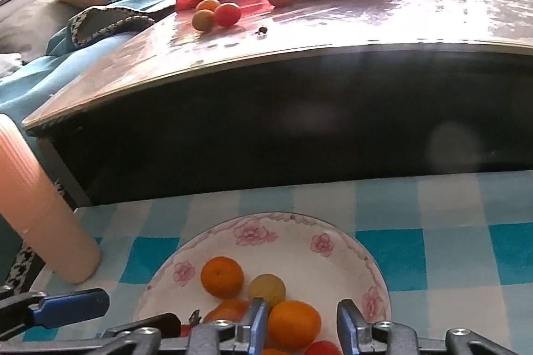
If the items were listed from top to bottom as they appear in the image, would the small yellow fruit @ (269, 286) come before the tall ribbed pink cup @ (33, 205)?
Answer:
no
Calling sorted(objects, key=lambda o: o.y) on pixel coordinates with y pointing down, which is first, the small yellow fruit @ (269, 286) or the tall ribbed pink cup @ (33, 205)?
Answer:
the tall ribbed pink cup
If the image were spun half a turn in its own plane, would the tall ribbed pink cup @ (33, 205) lie to the left or right of the orange @ (222, 276)?
Answer:
right
